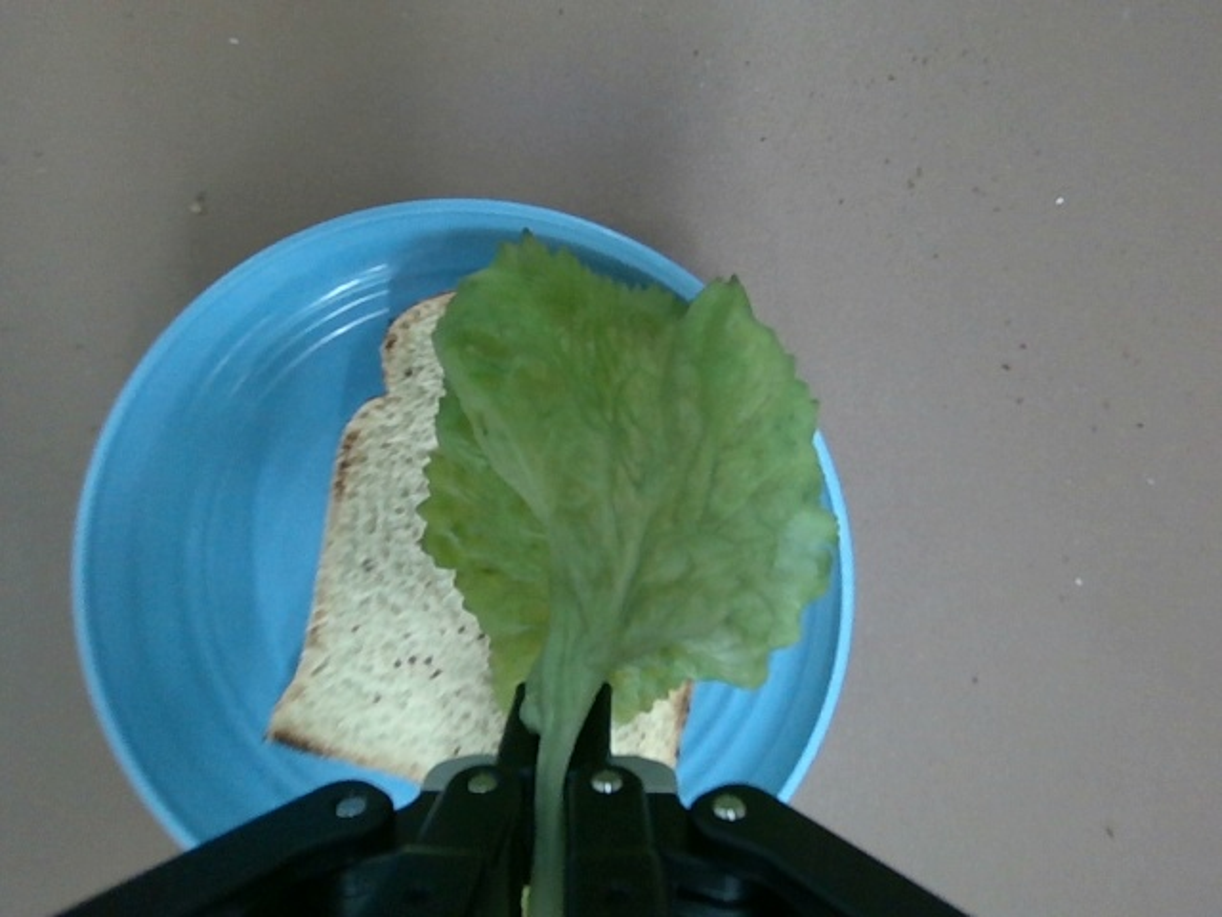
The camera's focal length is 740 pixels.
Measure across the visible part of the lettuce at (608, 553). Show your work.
True size ≈ 7.9 cm
Opposite edges: (464, 597), (820, 490)
Size in pixels = √((820 - 464)² + (597 - 490)²) = 372 px
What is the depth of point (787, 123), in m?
0.202
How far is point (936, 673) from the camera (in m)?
0.215
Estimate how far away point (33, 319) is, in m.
0.205
